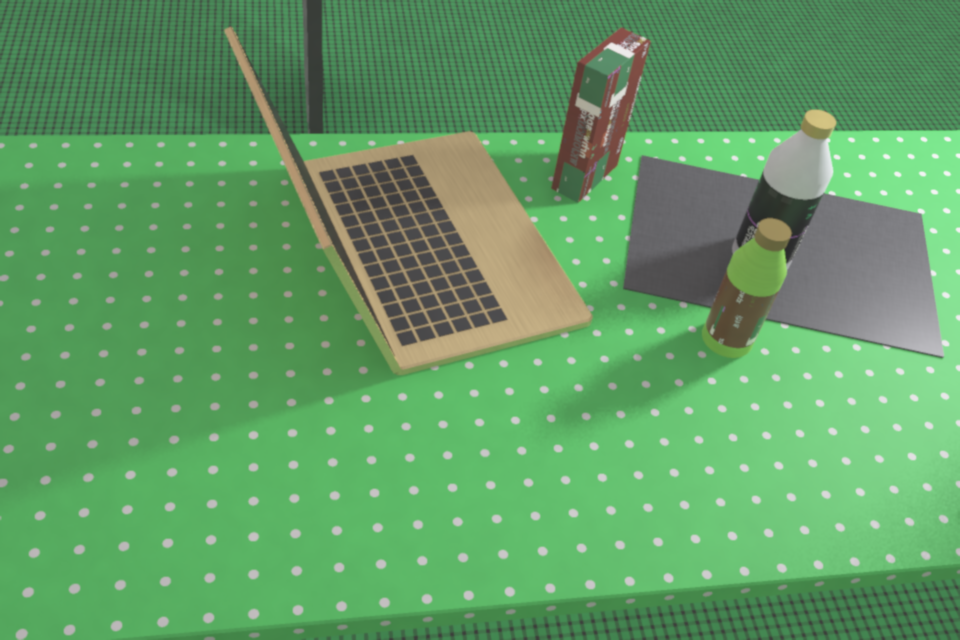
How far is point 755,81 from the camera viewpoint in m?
2.847

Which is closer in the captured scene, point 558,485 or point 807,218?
point 558,485

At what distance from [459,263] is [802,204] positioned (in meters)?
0.351

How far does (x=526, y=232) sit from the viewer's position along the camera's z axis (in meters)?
1.090

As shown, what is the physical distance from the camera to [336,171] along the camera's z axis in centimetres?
112.2

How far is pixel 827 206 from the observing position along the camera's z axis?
1.189 m

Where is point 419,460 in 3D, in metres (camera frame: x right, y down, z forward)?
(-0.053, 0.124, 0.895)

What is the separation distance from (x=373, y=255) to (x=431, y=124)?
157.7 cm

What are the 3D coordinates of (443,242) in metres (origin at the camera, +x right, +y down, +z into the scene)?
(-0.038, -0.081, 1.064)

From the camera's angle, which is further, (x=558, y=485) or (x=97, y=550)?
(x=558, y=485)

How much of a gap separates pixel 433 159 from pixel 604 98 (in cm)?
21.6

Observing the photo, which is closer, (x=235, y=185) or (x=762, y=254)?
(x=762, y=254)

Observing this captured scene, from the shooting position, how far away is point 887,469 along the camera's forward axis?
3.098 feet

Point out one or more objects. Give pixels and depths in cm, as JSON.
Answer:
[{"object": "laptop", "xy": [428, 244], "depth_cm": 106.1}]

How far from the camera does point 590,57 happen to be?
1042mm

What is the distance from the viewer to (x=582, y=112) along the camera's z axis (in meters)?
1.069

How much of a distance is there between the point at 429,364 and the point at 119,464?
0.943ft

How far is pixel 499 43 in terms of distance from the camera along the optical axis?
2.836 m
